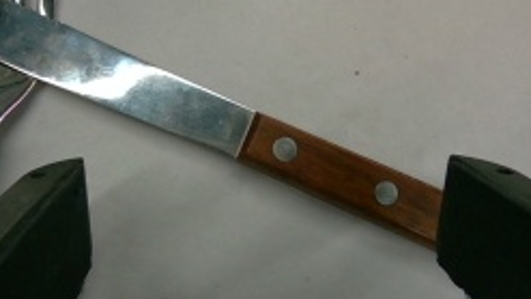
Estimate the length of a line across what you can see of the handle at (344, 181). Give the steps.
True span ≈ 1.2 cm
Edge pixels: (335, 203), (356, 155)
Apparent span = √((356 - 335)² + (203 - 155)²) = 52 px
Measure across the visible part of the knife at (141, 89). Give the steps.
True span ≈ 1.3 cm
Edge pixels: (131, 114), (152, 67)
Apparent span = √((152 - 131)² + (114 - 67)²) = 51 px
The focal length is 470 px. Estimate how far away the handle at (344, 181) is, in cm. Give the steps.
Depth = focal length × true span / apparent span = 470 × 1.2 / 52 = 10.8 cm
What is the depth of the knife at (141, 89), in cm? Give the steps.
Depth = focal length × true span / apparent span = 470 × 1.3 / 51 = 12.0 cm
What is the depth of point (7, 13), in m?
0.116
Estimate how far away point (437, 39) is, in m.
0.133
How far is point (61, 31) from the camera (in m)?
0.117
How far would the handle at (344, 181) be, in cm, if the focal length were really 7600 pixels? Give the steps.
Depth = focal length × true span / apparent span = 7600 × 1.2 / 52 = 175.4 cm
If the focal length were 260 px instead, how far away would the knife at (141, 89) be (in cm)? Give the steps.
Depth = focal length × true span / apparent span = 260 × 1.3 / 51 = 6.6 cm
